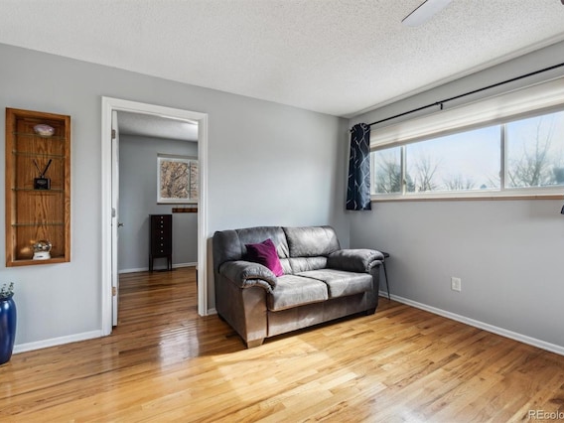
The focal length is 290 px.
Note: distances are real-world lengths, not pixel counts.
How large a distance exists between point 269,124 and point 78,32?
198cm

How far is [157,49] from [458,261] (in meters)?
3.40

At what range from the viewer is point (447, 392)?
1847mm

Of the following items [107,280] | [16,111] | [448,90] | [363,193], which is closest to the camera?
[16,111]

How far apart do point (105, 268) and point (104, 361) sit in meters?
0.80

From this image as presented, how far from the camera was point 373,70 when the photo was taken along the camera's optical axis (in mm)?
2812

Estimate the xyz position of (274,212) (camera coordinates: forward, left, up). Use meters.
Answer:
(3.60, 0.10, -0.02)

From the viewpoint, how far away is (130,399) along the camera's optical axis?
1.71 metres

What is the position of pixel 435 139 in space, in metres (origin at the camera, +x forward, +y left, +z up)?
(3.30, -1.71, 0.80)

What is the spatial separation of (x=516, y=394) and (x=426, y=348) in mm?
653

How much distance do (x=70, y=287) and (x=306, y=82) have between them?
9.60 ft

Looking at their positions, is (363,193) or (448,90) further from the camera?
(363,193)

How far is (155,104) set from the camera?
283 centimetres

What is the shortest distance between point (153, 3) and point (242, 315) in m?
2.31

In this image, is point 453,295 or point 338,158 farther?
point 338,158

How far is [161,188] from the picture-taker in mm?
5468

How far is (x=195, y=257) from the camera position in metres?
5.79

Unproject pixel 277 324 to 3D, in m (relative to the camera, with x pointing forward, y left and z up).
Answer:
(2.52, 0.04, -0.97)

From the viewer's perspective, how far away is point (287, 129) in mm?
3702

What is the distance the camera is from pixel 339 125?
13.8ft

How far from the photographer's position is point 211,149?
3.14 metres

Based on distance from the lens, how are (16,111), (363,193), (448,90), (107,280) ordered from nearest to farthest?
1. (16,111)
2. (107,280)
3. (448,90)
4. (363,193)
